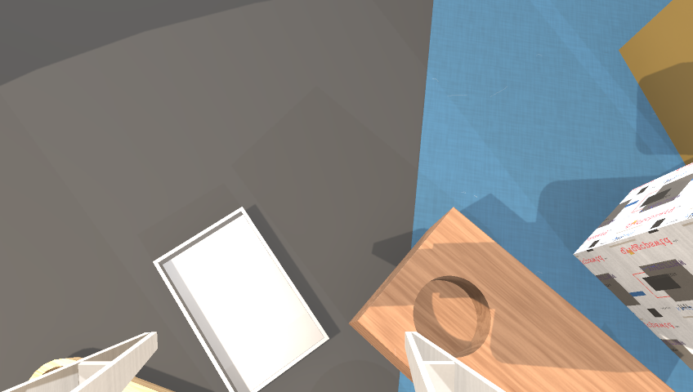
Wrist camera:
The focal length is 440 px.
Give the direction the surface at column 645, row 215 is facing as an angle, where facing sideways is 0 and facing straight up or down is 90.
Around 0 degrees.
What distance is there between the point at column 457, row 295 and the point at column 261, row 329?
Around 11 cm.
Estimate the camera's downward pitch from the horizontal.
Around 72 degrees.
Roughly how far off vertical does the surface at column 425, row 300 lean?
Around 90 degrees.
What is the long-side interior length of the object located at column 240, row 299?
Around 9 cm.
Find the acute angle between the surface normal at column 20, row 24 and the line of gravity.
Around 0 degrees.
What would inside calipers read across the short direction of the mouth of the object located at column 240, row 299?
Around 5 cm.
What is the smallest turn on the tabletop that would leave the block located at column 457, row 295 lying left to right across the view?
Around 41 degrees.
